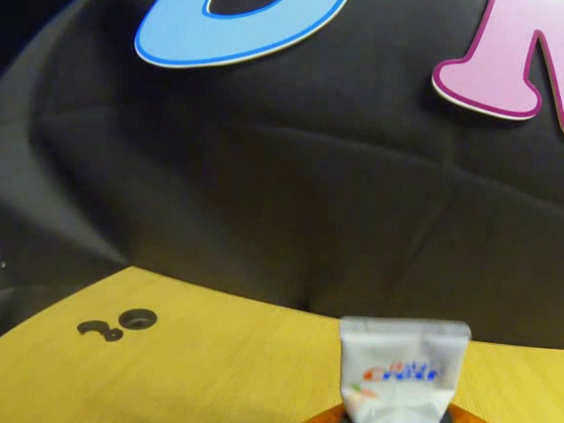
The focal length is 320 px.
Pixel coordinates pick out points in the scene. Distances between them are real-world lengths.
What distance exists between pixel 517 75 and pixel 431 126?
11.6 centimetres

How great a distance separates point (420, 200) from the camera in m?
0.313

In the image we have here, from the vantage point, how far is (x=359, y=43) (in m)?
0.285

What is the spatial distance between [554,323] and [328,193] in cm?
37.4

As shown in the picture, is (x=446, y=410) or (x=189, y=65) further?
(x=189, y=65)

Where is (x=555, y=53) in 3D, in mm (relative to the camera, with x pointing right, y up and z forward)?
(254, 221, 209)

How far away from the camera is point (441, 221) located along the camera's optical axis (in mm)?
312

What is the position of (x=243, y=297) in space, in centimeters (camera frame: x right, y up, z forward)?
(-6.2, -13.8, 45.2)

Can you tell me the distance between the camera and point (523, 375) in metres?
0.248

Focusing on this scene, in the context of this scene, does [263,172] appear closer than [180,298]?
Yes

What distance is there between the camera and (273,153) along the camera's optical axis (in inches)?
13.94

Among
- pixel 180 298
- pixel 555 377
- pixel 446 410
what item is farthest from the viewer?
pixel 180 298

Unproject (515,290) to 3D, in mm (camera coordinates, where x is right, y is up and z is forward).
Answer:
(283, -105, 300)

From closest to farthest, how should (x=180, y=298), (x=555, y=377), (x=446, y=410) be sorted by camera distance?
(x=446, y=410), (x=555, y=377), (x=180, y=298)

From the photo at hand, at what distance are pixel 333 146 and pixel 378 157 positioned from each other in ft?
0.163

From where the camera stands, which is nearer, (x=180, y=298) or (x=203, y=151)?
(x=203, y=151)

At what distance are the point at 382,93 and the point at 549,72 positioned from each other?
0.601 ft

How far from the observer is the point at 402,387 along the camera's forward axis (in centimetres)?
9.5

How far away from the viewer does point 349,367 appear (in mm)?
103

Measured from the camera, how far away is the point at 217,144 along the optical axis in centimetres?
37.3

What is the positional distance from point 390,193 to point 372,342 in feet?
0.824

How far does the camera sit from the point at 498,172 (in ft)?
0.893

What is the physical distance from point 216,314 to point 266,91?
1.013 ft
